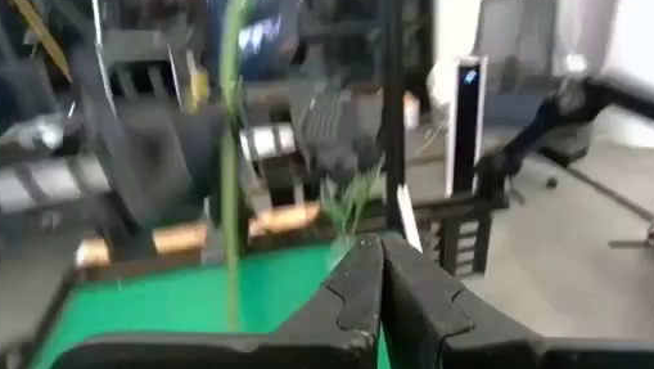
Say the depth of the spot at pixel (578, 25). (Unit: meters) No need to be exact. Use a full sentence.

The camera is separated from the spot at pixel (578, 25) by 3.24 meters.

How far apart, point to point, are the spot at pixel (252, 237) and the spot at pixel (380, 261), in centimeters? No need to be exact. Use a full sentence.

The Euclidean distance from the spot at pixel (252, 237) to the spot at pixel (380, 261) measures 95 centimeters.

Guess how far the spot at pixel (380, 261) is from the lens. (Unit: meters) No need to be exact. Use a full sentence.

The range from the camera to the spot at pixel (380, 261) is 0.09 meters.

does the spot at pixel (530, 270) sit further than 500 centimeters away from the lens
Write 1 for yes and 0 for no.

0

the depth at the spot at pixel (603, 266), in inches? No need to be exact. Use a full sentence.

Looking through the camera, the spot at pixel (603, 266) is about 90 inches away.

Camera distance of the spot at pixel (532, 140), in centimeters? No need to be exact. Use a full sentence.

In camera coordinates, the spot at pixel (532, 140) has a depth of 78 centimeters.

